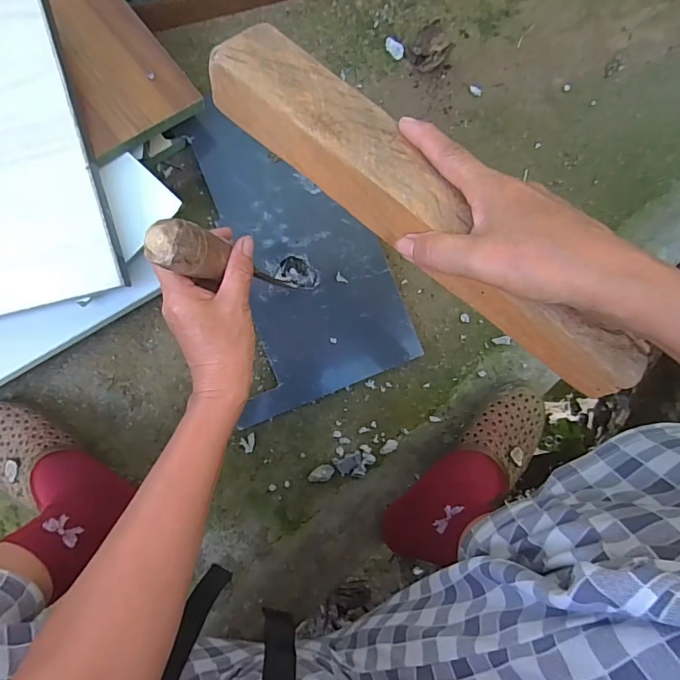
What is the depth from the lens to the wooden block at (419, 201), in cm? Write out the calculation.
Opposite edges: (217, 45), (640, 377)
Physical size parallel to the image plane ≈ 32.9 cm
Size in pixels = √((640 − 217)² + (377 − 45)²) = 538 px
Focal length ≈ 460 px
Depth = focal length × physical size / size in pixels = 460 × 32.9 / 538 = 28.1 cm
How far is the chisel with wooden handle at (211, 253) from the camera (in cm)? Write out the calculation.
Opposite edges: (151, 226), (294, 289)
Physical size parallel to the image plane ≈ 13.9 cm
Size in pixels = √((294 − 151)² + (289 − 226)²) = 156 px
Depth = focal length × physical size / size in pixels = 460 × 13.9 / 156 = 41.0 cm
